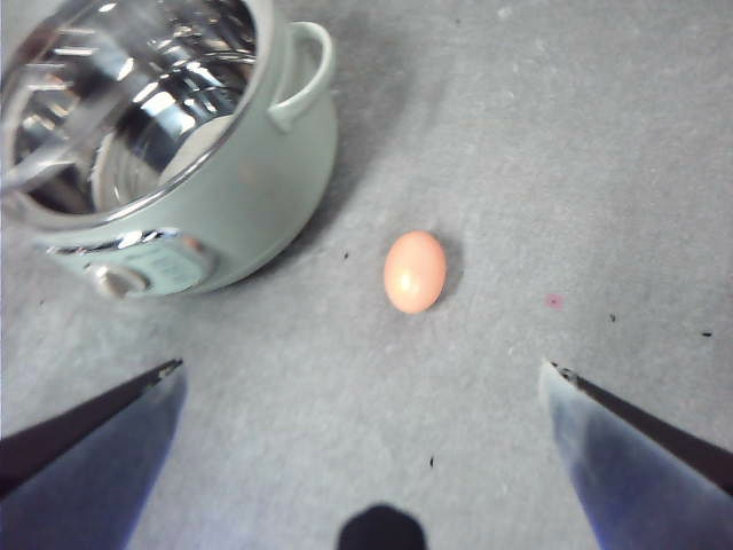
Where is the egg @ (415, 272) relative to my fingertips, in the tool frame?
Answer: right by 2.7 cm, down by 5.1 cm, forward by 20.5 cm
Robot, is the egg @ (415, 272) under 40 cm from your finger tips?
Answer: yes
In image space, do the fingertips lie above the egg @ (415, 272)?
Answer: no
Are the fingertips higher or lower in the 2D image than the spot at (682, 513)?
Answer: higher
